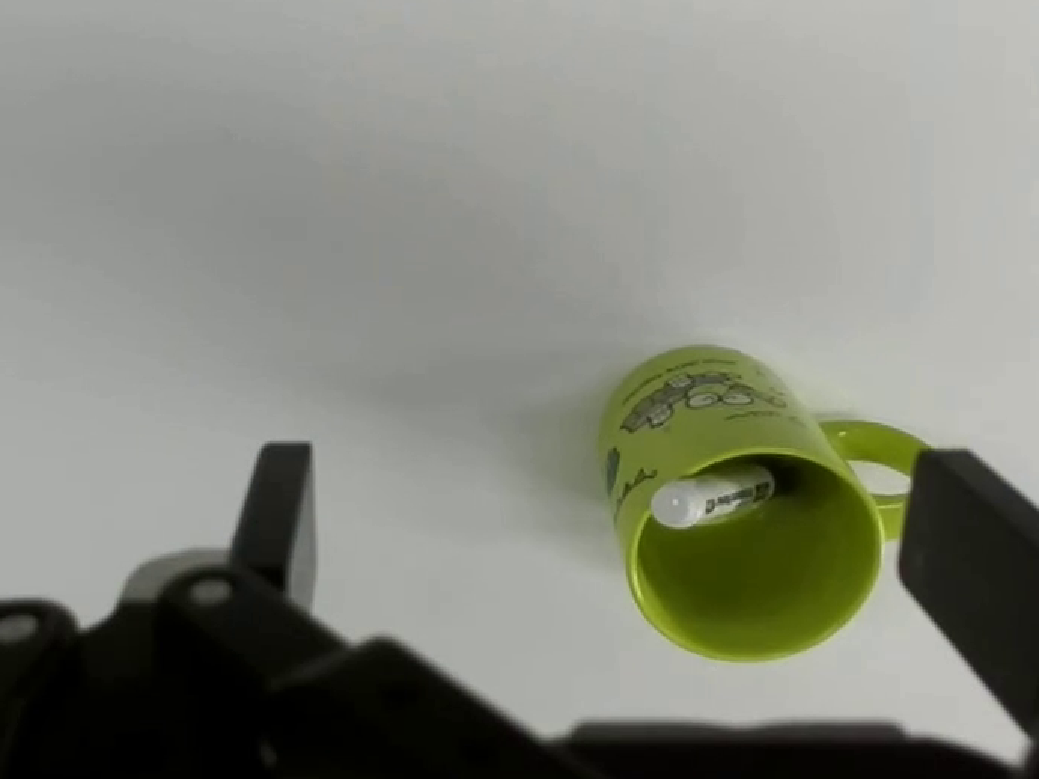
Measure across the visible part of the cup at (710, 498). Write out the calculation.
True size ~ 10.8 cm
Edge pixels: (599, 443), (875, 580)
Size in pixels = sqrt((875 - 599)**2 + (580 - 443)**2) = 308 px
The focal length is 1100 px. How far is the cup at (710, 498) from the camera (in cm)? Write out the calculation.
Distance from the camera = focal length * true size / size in pixels = 1100 * 10.8 / 308 = 38.6 cm
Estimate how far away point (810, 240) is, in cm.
42.8
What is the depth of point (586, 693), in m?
0.51
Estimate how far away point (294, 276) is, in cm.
44.3
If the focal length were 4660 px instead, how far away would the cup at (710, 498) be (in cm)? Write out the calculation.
Distance from the camera = focal length * true size / size in pixels = 4660 * 10.8 / 308 = 163.4 cm
